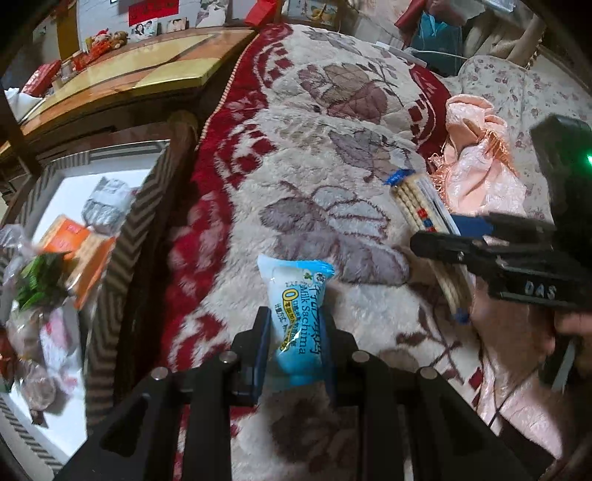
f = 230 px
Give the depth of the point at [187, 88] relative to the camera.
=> 13.2 in
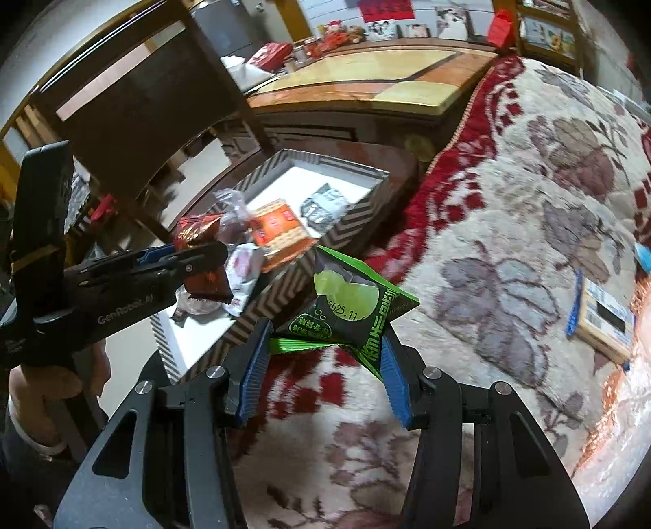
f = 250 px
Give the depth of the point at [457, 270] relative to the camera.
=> 8.7 in
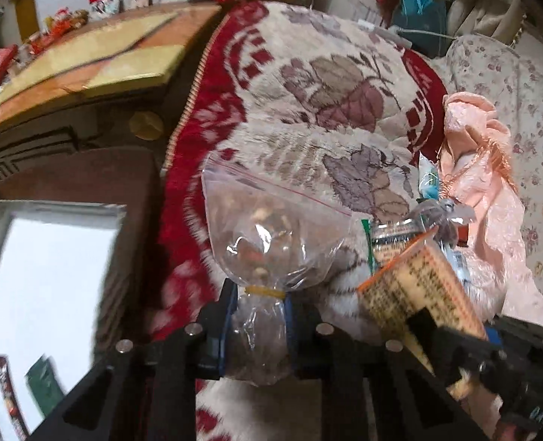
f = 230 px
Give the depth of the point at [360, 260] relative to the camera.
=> 8.0 in
